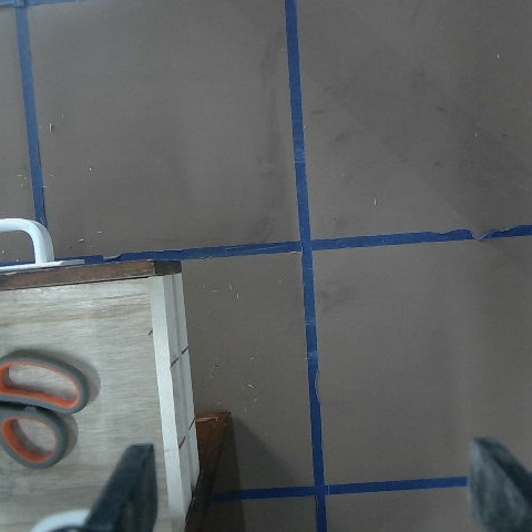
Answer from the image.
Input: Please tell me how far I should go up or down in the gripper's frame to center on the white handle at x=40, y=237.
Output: 0.059 meters up.
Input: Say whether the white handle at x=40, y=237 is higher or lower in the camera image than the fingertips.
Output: Higher.
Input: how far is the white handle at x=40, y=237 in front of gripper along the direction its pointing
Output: 0.173 meters.
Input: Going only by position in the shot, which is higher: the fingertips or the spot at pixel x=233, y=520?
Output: The fingertips.
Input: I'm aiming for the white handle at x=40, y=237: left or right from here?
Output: Left.
